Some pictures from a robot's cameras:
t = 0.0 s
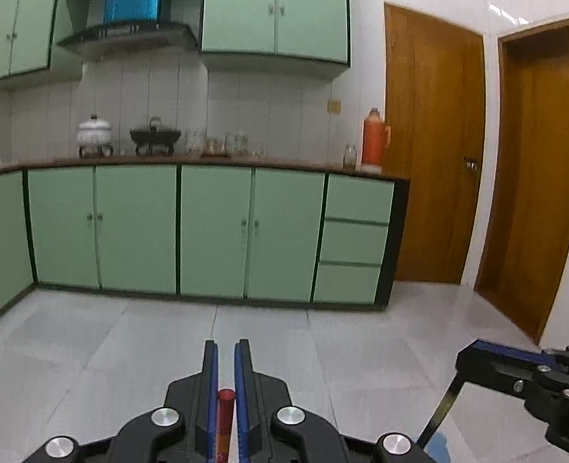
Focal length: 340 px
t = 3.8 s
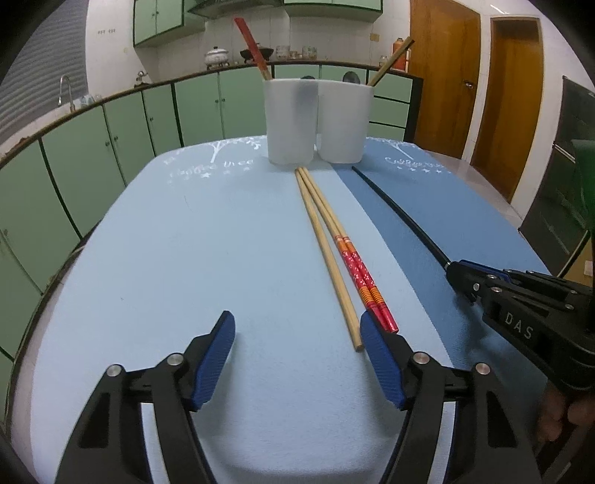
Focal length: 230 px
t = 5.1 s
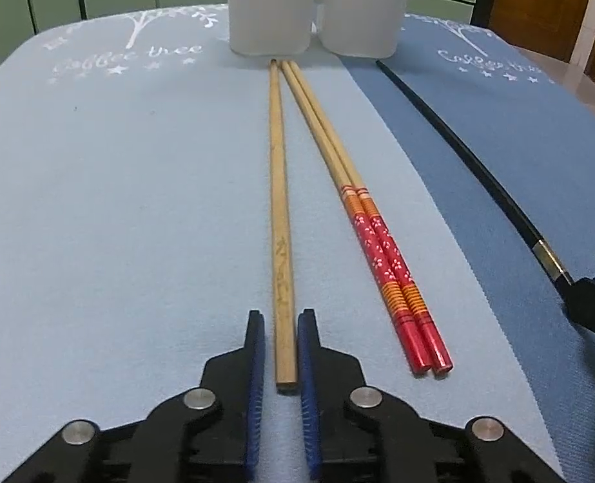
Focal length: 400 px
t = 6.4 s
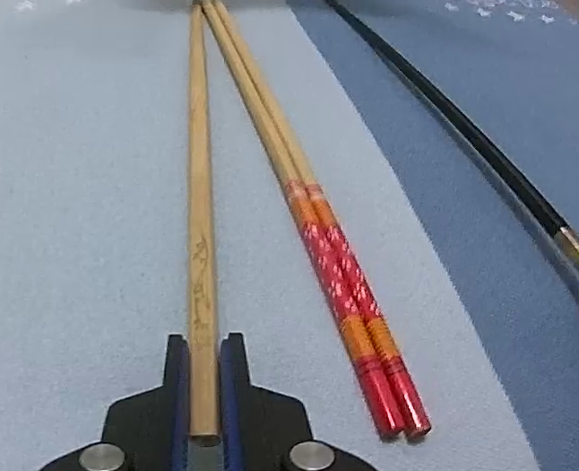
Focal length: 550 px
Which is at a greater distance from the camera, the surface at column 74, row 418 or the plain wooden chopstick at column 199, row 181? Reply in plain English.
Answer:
The plain wooden chopstick at column 199, row 181 is further away.
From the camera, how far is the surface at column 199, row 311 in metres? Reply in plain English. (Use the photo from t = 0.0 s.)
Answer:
It's about 1.74 m away.
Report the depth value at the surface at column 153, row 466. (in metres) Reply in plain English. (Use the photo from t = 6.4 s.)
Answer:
The camera is 0.08 m from the surface at column 153, row 466.
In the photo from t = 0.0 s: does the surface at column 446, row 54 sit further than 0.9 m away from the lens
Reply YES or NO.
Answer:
YES
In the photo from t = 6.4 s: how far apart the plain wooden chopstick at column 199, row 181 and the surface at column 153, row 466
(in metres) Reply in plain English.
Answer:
It's about 0.11 m.
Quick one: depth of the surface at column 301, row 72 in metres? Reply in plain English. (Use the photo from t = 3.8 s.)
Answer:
Around 1.35 m.
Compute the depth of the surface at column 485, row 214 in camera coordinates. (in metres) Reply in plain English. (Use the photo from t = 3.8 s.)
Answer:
Roughly 0.24 m.
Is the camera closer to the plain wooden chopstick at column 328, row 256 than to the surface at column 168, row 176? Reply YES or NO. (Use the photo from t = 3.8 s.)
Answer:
YES
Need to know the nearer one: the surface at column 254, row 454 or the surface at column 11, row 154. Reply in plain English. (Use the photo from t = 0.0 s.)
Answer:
I'd say the surface at column 254, row 454.
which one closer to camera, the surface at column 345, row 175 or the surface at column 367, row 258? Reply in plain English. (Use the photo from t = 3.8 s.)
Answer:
The surface at column 367, row 258 is in front.
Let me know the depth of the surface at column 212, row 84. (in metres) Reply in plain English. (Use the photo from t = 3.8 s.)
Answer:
Depth: 1.44 m.
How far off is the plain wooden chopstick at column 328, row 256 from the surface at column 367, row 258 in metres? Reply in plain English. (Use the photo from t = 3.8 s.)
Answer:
roughly 0.03 m
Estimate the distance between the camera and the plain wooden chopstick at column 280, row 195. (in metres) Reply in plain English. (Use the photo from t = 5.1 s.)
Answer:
Maybe 0.17 m.
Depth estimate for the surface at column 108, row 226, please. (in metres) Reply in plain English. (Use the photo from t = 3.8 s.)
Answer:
Its depth is about 0.21 m.
